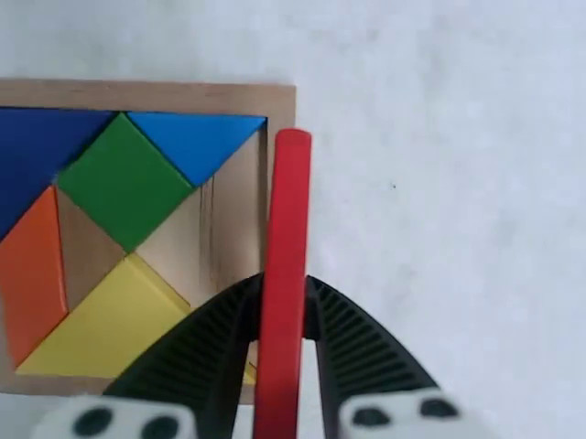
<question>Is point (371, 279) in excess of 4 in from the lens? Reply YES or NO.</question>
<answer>YES</answer>
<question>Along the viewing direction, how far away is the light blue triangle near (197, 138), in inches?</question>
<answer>5.4 in</answer>
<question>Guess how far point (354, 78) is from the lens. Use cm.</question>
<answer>13.7 cm</answer>
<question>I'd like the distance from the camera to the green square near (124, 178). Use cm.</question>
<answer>14.0 cm</answer>
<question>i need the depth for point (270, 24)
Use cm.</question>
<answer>13.5 cm</answer>
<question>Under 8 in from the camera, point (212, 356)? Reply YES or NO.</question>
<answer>YES</answer>
